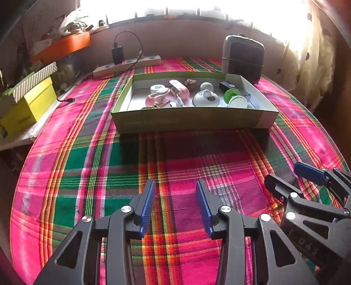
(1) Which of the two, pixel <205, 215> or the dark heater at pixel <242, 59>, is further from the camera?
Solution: The dark heater at pixel <242, 59> is the more distant one.
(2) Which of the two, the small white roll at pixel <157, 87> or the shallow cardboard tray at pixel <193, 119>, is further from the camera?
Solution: The small white roll is the more distant one.
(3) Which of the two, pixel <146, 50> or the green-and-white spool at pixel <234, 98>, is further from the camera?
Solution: Pixel <146, 50> is the more distant one.
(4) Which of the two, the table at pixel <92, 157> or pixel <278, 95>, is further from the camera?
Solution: Pixel <278, 95> is the more distant one.
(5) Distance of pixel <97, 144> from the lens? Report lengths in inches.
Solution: Looks like 6.5 inches.
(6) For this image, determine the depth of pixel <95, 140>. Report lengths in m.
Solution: Roughly 0.171 metres from the viewpoint.
